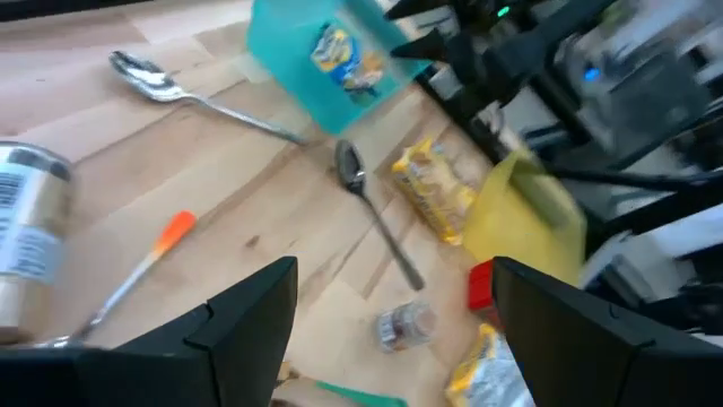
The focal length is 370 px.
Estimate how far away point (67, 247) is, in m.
0.259
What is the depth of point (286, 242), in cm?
36.6
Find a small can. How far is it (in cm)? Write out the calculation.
Position in the image: (36, 180)
Opposite edges: (36, 147), (36, 335)
Span in pixels = 335 − 147 = 188 px
Real span ≈ 11.3 cm
Depth = focal length × real span ÷ span in pixels = 370 × 11.3 ÷ 188 = 22.2 cm
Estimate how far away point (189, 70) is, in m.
0.394
